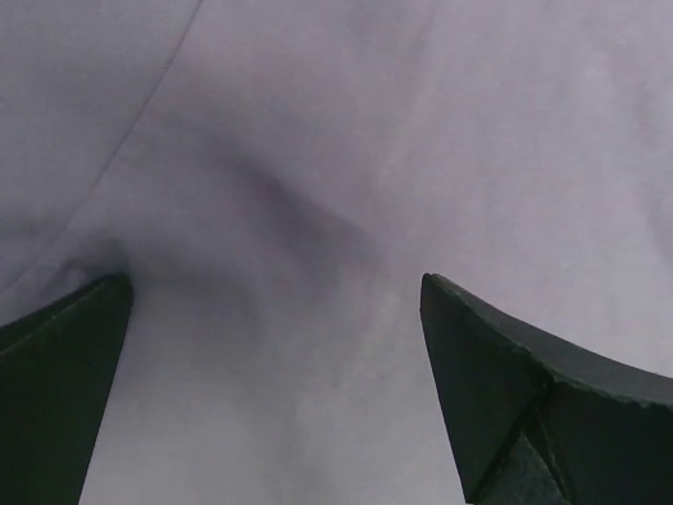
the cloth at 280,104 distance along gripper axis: 4.4 centimeters
